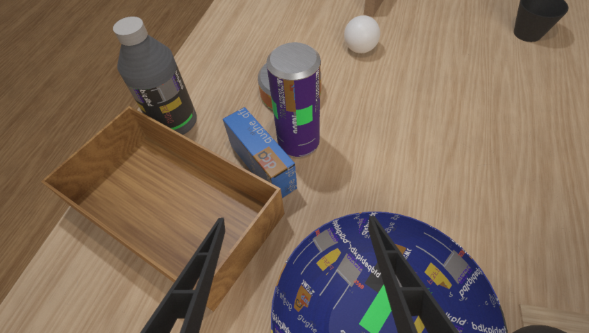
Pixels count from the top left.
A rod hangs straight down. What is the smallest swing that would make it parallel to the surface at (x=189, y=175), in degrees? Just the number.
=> 90
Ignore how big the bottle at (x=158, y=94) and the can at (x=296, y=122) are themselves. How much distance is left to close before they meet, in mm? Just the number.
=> 116
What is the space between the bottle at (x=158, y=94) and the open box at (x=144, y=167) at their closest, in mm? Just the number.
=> 7
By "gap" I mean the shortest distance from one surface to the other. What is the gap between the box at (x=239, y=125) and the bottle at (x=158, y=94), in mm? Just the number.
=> 64
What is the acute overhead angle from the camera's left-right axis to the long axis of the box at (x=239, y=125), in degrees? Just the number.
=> 54
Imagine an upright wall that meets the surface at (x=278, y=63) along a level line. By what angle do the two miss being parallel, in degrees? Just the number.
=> 90
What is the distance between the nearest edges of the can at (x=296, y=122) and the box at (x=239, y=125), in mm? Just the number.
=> 15
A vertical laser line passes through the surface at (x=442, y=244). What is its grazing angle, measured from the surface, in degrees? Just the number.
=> 19
